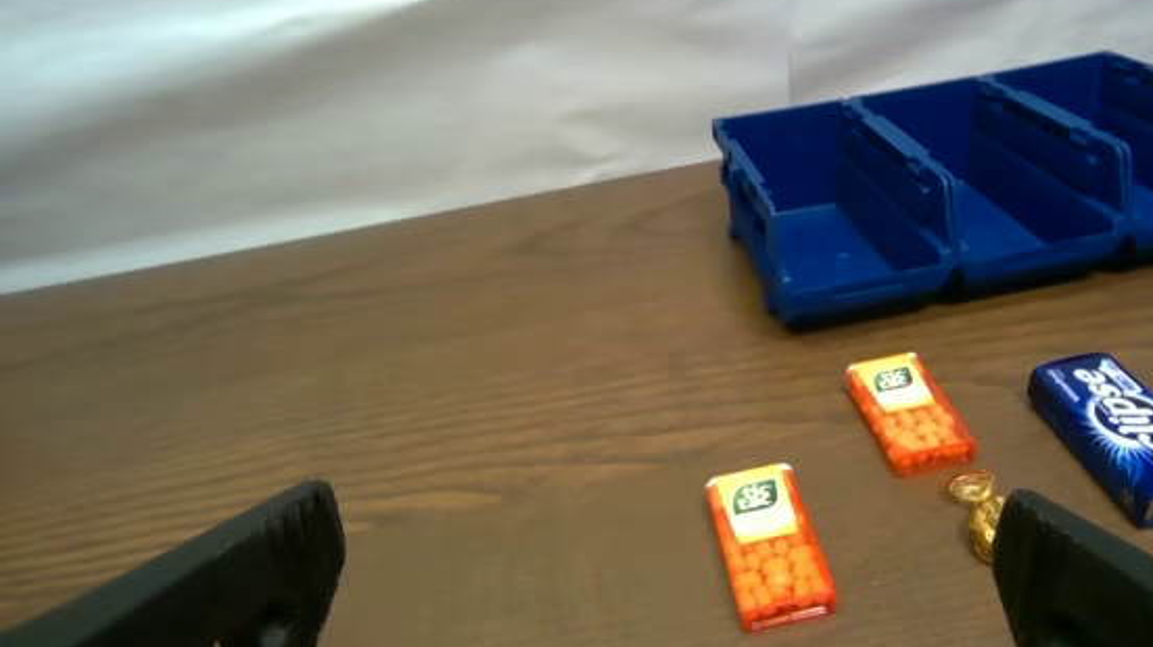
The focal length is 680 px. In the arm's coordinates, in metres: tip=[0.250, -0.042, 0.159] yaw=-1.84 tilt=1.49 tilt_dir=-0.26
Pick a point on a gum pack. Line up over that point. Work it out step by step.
Gum pack: at (1133, 439)
Going straight down, the gripper lands: below the picture
Error right in the picture ≈ 0.164 m
Error up in the picture ≈ 0.141 m
Picture right, in the arm's axes = (cos(yaw), sin(yaw)) = (cos(-1.84), sin(-1.84)) = (-0.266, -0.964)
Picture up, in the arm's axes = (-sin(yaw), cos(yaw)) = (0.964, -0.266)
Move = error right · picture right + error up · picture up = 0.164 · (-0.266, -0.964) + 0.141 · (0.964, -0.266) = (0.092, -0.196) m
Target = tip + move = (0.250, -0.042) + (0.092, -0.196) = (0.342, -0.238) m
Distance to move = √(0.092² + (-0.196)²) = 0.217 m
Lined up already (within 0.02 m)? 0.217 ≥ 0.02, so no
